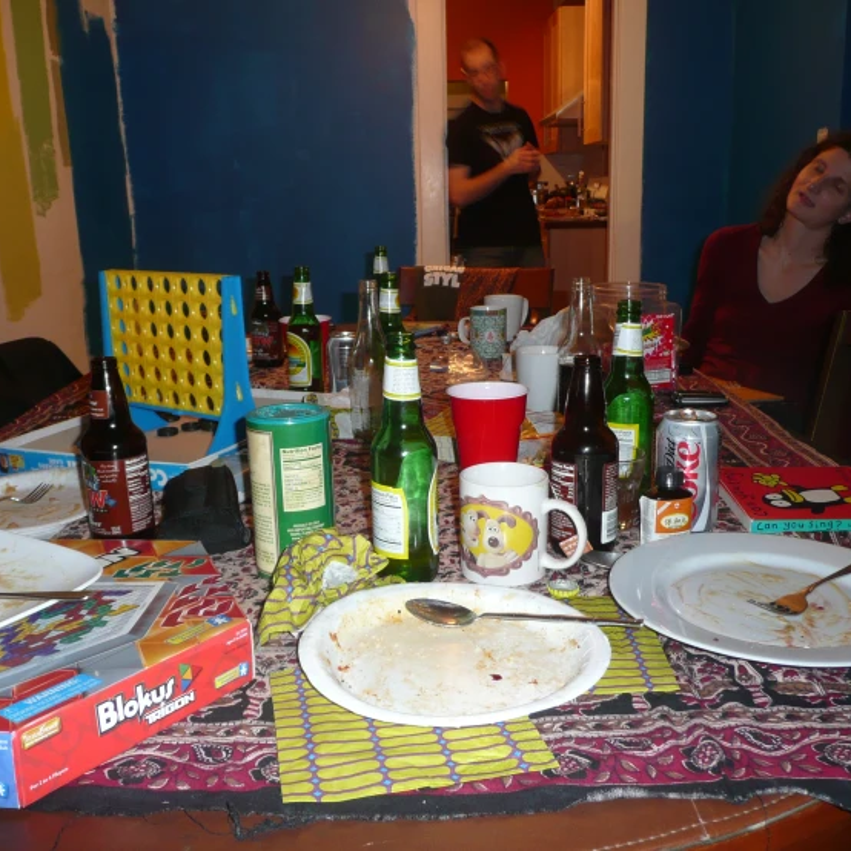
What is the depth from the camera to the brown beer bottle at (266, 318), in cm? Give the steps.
Edge pixels: (260, 270), (268, 367)
Actual size across the line of sight ≈ 26.4 cm
Size in pixels = √((268 − 260)² + (367 − 270)²) = 97 px
Focal length ≈ 840 px
Distance = focal length × actual size ÷ size in pixels = 840 × 26.4 ÷ 97 = 228.6 cm
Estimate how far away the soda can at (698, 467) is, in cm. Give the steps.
Edge pixels: (693, 409), (691, 531)
Actual size across the line of sight ≈ 14.1 cm
Size in pixels = √((693 − 691)² + (531 − 409)²) = 122 px
Distance = focal length × actual size ÷ size in pixels = 840 × 14.1 ÷ 122 = 97.1 cm
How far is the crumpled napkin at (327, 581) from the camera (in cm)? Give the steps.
Edge pixels: (259, 643), (398, 576)
Actual size across the line of sight ≈ 14.9 cm
Size in pixels = √((398 − 259)² + (643 − 576)²) = 154 px
Distance = focal length × actual size ÷ size in pixels = 840 × 14.9 ÷ 154 = 81.3 cm
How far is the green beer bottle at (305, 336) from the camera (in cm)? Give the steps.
Edge pixels: (299, 266), (308, 390)
Actual size across the line of sight ≈ 26.7 cm
Size in pixels = √((308 − 299)² + (390 − 266)²) = 124 px
Distance = focal length × actual size ÷ size in pixels = 840 × 26.7 ÷ 124 = 180.9 cm
